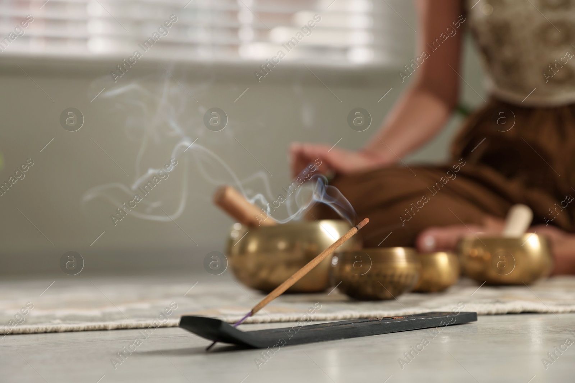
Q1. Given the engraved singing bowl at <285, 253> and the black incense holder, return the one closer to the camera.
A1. black incense holder

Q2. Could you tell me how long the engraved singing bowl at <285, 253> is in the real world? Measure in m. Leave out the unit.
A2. 0.126

